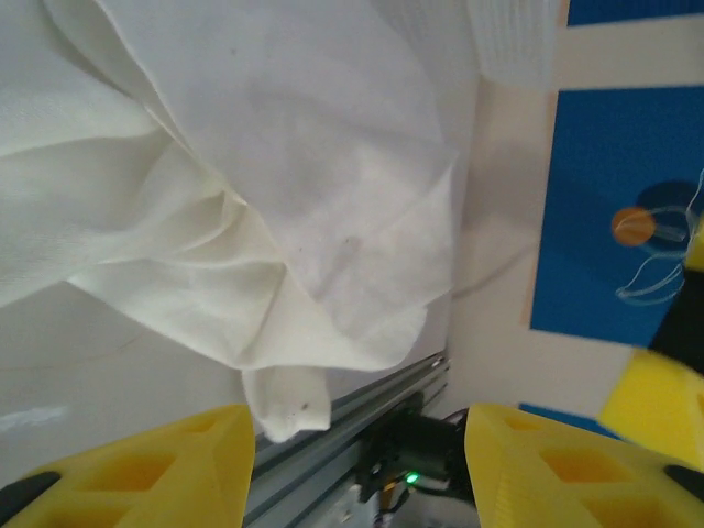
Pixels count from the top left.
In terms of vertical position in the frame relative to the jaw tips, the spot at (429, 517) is further down.
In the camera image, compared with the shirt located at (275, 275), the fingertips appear lower.
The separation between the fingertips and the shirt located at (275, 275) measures 4 inches.
